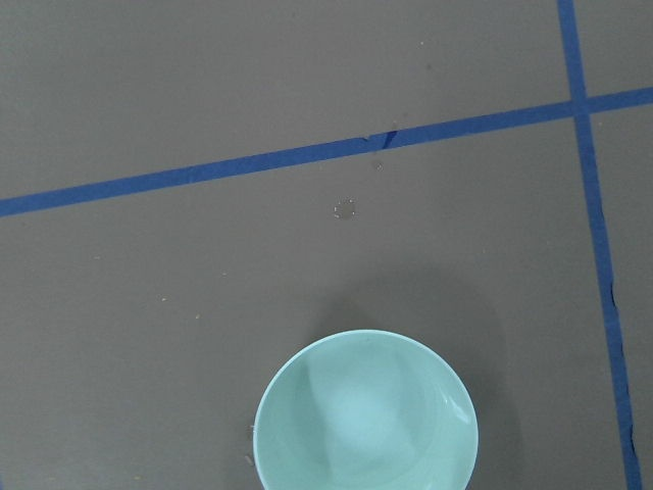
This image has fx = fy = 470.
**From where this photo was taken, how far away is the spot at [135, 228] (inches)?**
approx. 12.0 in

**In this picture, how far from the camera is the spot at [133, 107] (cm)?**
approx. 30.1 cm

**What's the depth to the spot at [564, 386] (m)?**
approx. 0.310 m

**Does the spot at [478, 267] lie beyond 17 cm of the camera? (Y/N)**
Y

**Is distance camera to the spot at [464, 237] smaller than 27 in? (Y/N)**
Y

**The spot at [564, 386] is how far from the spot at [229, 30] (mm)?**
approx. 316 mm

